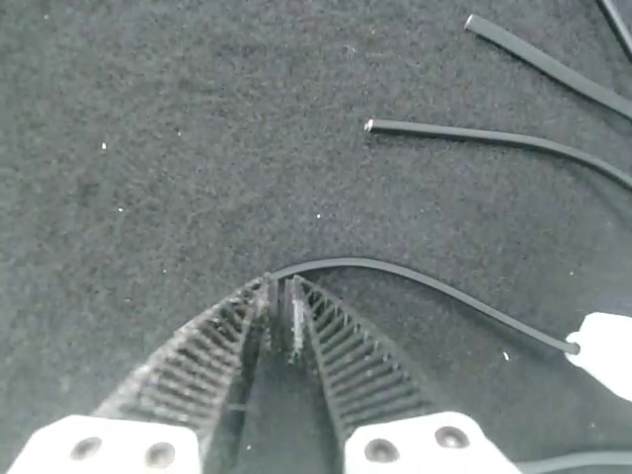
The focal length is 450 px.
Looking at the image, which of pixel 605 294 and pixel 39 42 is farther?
pixel 605 294

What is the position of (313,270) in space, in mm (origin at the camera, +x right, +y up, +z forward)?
(1, -12, 139)

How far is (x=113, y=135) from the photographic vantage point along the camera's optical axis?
0.131 metres

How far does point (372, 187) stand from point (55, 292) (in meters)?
0.098

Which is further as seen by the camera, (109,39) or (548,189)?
(548,189)

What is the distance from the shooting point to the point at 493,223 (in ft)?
0.491

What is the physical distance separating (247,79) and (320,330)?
0.259ft

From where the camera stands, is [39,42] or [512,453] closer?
[39,42]

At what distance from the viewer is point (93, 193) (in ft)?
0.424

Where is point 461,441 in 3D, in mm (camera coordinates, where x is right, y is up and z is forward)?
(26, -37, 78)

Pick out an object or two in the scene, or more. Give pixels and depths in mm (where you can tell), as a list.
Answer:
- black wire (418, 276)
- white connector (605, 355): 148 mm

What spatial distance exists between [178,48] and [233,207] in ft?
0.164

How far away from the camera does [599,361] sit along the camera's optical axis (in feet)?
0.486

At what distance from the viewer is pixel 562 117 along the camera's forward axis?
15.5 cm

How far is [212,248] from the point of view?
134 mm

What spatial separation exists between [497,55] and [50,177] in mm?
145

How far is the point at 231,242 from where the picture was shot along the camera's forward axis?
5.33 inches

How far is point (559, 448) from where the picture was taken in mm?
151
